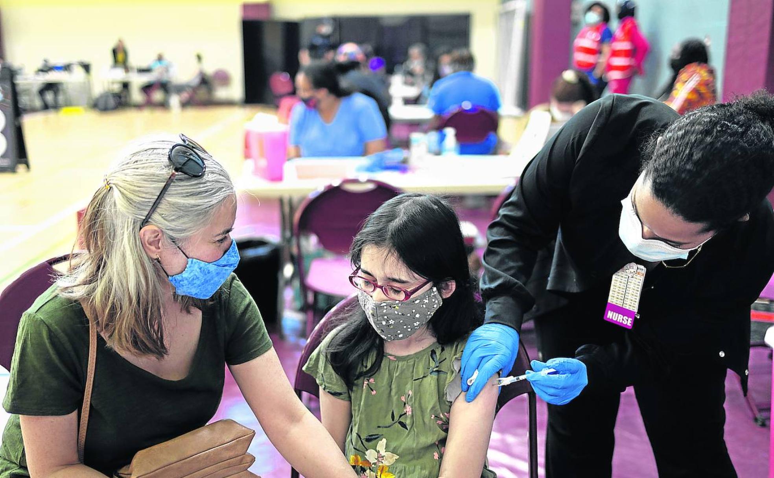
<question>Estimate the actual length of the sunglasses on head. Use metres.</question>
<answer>0.14 m, roughly.</answer>
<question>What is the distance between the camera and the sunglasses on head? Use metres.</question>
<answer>It's roughly 1.40 m from the lens.</answer>
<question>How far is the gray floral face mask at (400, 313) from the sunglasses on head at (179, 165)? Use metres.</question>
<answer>Somewhere around 0.39 m.</answer>
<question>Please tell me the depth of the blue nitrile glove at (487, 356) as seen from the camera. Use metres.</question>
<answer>It's roughly 1.51 m from the lens.</answer>
